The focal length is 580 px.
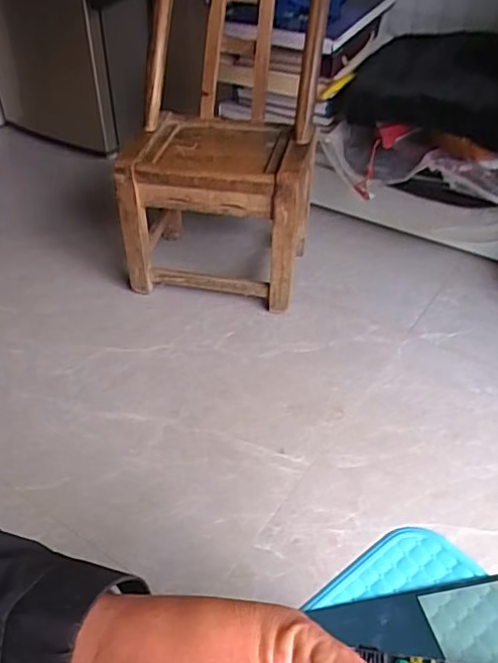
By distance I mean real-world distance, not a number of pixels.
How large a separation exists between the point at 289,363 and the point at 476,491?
0.44m

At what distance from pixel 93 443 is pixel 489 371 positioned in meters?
0.82

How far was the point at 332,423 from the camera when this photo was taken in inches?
45.32

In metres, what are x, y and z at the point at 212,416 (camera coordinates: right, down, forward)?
(-0.074, 0.173, 1.152)

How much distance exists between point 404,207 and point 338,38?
39.8cm

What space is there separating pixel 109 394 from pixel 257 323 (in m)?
0.39

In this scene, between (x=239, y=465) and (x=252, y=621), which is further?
(x=239, y=465)

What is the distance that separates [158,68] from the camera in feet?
4.12

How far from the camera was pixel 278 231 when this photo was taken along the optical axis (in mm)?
1239

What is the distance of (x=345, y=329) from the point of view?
1350mm

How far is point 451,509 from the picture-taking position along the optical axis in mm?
996

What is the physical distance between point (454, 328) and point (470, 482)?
1.346ft

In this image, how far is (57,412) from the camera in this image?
1.15 metres

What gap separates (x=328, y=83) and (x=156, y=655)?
1.39 metres

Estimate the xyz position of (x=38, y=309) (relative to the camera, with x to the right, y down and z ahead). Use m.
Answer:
(-0.514, -0.050, 1.405)

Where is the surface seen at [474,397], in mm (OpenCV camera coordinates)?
(442, 136, 1188)

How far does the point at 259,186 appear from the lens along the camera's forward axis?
1203 millimetres

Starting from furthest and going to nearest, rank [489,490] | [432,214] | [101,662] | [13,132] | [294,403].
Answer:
[13,132] → [432,214] → [294,403] → [489,490] → [101,662]

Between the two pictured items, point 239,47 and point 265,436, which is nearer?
point 265,436

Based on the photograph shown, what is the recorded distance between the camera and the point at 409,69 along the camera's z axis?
141.7 cm

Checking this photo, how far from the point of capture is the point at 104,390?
1.20 m

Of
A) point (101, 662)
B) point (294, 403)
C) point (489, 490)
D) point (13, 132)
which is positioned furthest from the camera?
point (13, 132)

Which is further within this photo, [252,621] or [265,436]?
[265,436]
